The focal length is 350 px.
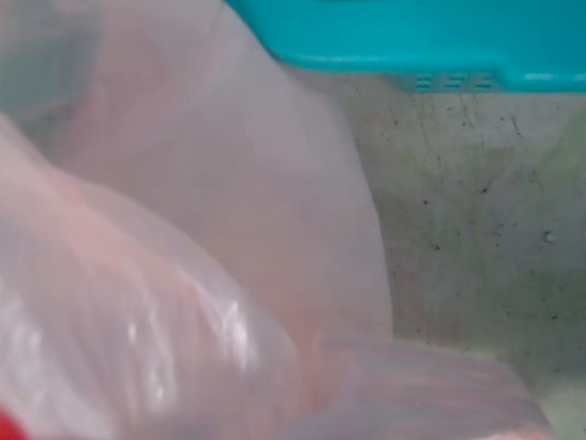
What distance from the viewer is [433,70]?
7.0cm

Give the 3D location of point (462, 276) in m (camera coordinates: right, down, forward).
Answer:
(0.072, 0.023, 0.161)

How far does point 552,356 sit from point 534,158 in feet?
0.246

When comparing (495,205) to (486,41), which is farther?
(495,205)

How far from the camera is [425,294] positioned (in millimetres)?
164

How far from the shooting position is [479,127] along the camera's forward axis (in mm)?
164

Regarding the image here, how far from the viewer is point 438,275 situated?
163 mm

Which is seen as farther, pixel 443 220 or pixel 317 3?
pixel 443 220

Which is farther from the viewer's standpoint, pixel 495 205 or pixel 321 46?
pixel 495 205

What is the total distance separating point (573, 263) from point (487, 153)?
52 mm

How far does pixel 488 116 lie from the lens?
0.163 m

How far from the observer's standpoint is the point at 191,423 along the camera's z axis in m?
0.068

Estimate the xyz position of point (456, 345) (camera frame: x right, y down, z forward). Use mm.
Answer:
(69, 50, 159)

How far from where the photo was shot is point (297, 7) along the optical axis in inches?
2.95

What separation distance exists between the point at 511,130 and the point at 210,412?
15.9 cm

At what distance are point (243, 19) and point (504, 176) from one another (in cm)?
13.1

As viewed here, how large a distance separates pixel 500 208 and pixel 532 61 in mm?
108

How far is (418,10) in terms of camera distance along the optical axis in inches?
2.71

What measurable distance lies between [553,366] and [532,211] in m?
0.058

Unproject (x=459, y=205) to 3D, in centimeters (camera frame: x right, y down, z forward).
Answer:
(7.2, -0.6, 16.3)

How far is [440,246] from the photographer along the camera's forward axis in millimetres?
164
